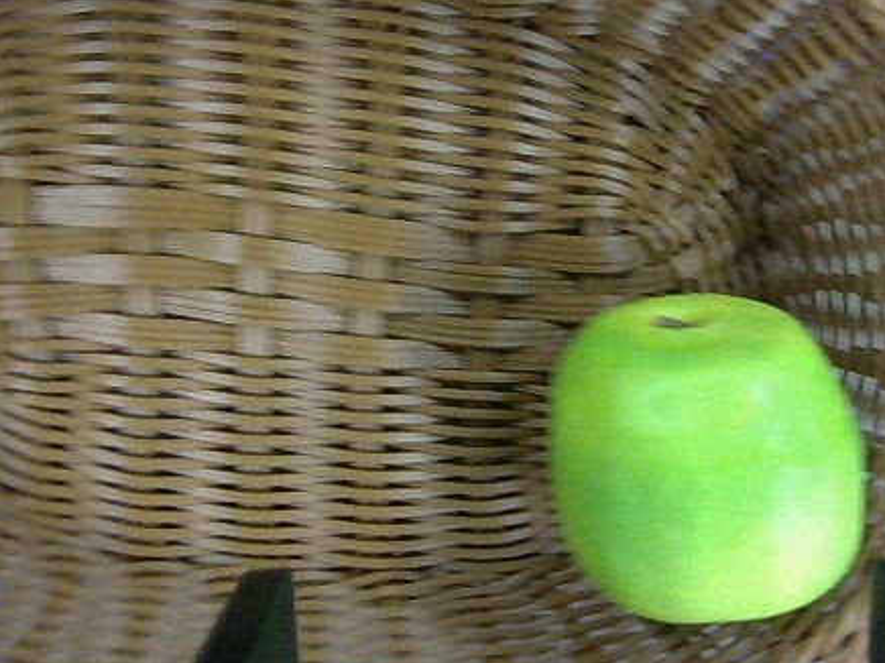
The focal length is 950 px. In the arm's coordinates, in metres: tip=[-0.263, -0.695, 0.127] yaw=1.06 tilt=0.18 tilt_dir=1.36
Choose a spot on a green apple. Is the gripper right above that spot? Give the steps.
Green apple: pixel (709, 446)
Spot straight below the gripper: (476, 418)
Offset right in the picture ≈ 0.045 m
Offset up in the picture ≈ 0.007 m (measured parallel to the ground, though from here the point appears below the landing spot)
Picture right, in the arm's axes = (cos(yaw), sin(yaw)) = (cos(1.06), sin(1.06)) = (0.489, 0.872)
Picture up, in the arm's axes = (-sin(yaw), cos(yaw)) = (-0.872, 0.489)
Move = offset right × picture right + offset up × picture up = 0.045 × (0.489, 0.872) + 0.007 × (-0.872, 0.489) = (0.016, 0.043) m
Target = tip + move = (-0.263, -0.695) + (0.016, 0.043) = (-0.247, -0.652) m
Length of the move = √(0.016² + 0.043²) = 0.046 m
Lined up (within 0.02 m)? 0.046 ≥ 0.02, so no
